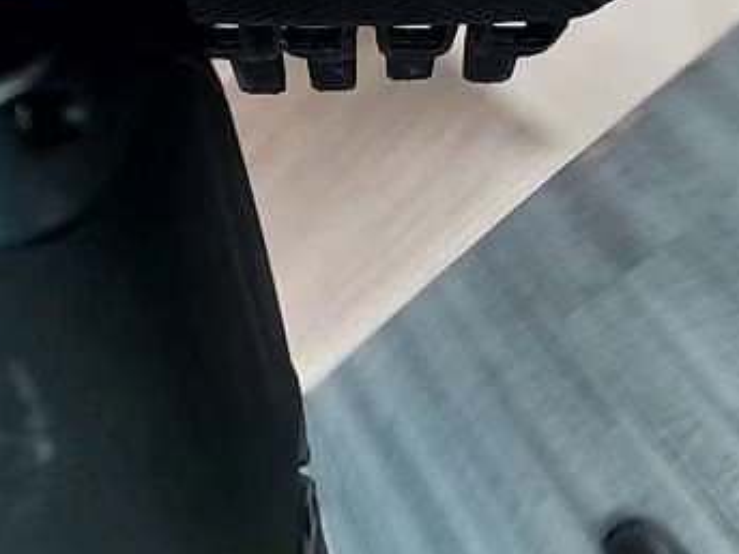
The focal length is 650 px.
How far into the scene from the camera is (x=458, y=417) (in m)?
0.68

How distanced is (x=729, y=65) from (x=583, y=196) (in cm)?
16.9

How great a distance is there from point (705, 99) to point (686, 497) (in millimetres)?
346

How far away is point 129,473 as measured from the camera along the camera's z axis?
63 millimetres

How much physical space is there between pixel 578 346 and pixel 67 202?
1.997 feet

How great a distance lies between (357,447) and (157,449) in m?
0.70

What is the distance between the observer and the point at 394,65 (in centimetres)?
13.4

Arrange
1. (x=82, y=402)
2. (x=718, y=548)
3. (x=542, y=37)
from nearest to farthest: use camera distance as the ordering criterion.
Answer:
(x=82, y=402)
(x=542, y=37)
(x=718, y=548)

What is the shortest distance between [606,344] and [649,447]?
0.308 ft

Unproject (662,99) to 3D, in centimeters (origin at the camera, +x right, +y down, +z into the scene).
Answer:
(27.1, -16.5, 58.3)

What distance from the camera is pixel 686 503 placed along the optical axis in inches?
22.00

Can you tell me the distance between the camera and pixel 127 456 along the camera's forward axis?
63mm

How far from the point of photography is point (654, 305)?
1.905ft

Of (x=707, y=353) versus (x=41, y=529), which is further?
(x=707, y=353)

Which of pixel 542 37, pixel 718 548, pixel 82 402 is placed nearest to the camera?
pixel 82 402

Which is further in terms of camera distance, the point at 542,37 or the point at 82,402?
the point at 542,37

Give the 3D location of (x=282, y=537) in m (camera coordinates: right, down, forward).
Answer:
(-0.010, 0.031, 0.082)

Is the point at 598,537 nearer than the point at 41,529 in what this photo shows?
No

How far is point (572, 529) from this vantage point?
0.61 m

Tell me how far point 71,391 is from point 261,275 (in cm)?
2.3

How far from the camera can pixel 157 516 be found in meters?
0.07

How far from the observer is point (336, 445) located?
76.1 cm

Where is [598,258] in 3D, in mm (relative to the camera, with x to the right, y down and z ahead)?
(216, -19, 609)
